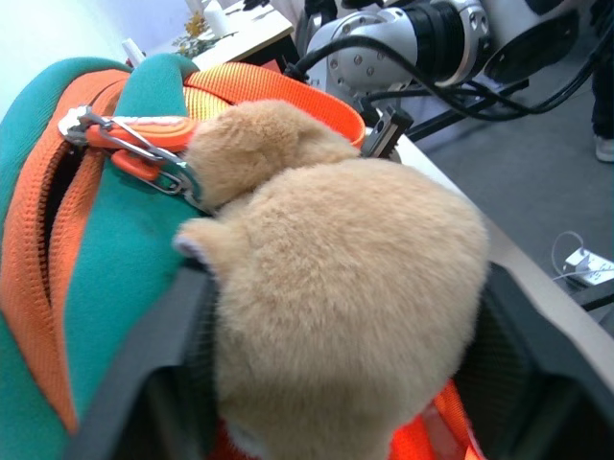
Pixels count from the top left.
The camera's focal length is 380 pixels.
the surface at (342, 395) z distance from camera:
2.6 in
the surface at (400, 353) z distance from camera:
2.6 in
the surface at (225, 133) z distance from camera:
3.8 in
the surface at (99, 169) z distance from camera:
3.6 in
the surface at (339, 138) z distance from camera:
3.7 in
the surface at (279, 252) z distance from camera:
2.8 in
